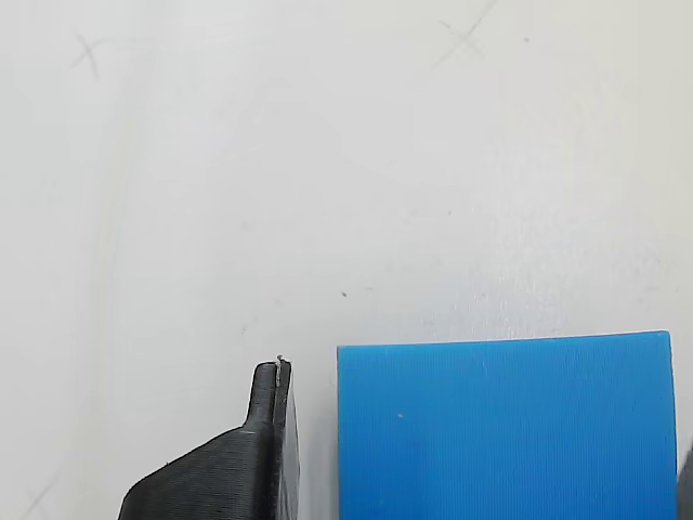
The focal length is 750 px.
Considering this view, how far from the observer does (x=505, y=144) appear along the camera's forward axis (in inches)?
6.40

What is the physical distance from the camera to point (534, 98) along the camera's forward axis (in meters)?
0.165

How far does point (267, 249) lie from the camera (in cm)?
15.6

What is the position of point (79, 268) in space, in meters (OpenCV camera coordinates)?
(-0.064, 0.001, 0.156)

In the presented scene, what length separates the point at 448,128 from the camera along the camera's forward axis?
0.164 metres

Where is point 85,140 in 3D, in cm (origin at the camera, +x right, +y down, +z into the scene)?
(-6.7, -2.9, 16.4)

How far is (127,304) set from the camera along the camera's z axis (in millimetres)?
153

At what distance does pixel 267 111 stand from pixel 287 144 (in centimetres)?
1.0

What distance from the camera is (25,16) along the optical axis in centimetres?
17.8

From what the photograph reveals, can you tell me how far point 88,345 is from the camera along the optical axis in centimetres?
15.1

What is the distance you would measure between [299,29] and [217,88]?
0.025 metres

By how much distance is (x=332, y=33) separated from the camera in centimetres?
17.2
